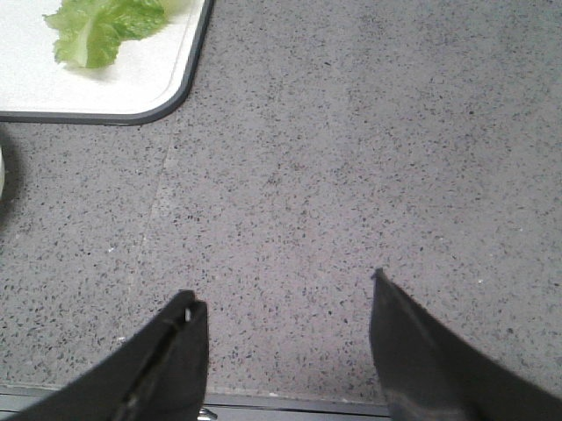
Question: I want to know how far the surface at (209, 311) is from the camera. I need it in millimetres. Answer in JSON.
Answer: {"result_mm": 267}

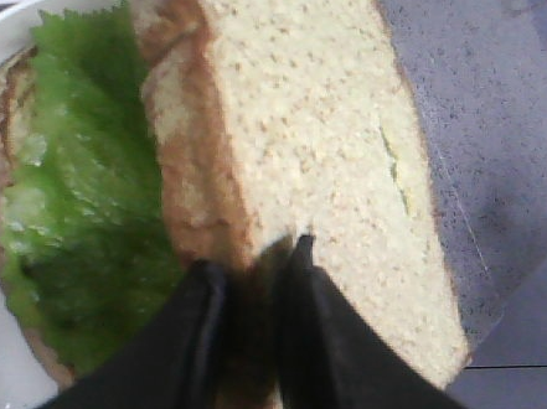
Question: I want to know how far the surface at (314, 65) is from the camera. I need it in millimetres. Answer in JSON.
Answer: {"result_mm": 151}

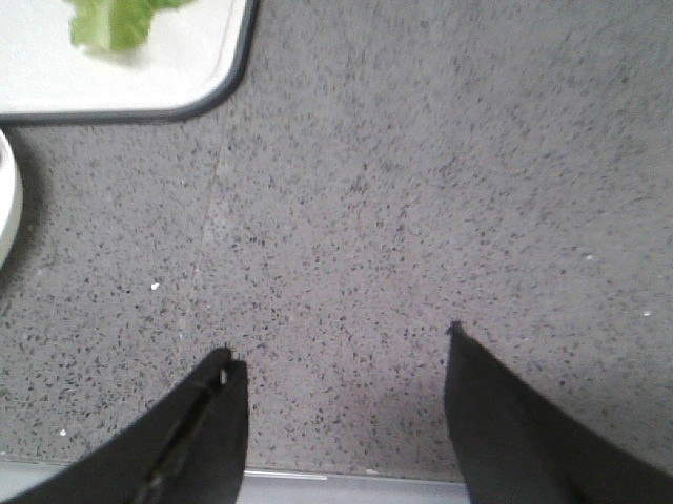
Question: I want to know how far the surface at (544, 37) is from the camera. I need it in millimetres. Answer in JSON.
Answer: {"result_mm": 320}

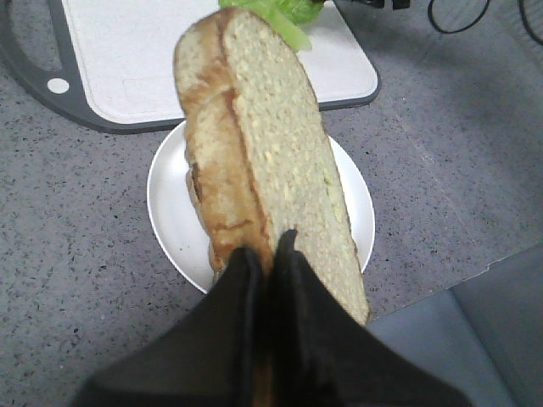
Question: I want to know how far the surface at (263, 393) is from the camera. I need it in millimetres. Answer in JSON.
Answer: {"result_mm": 106}

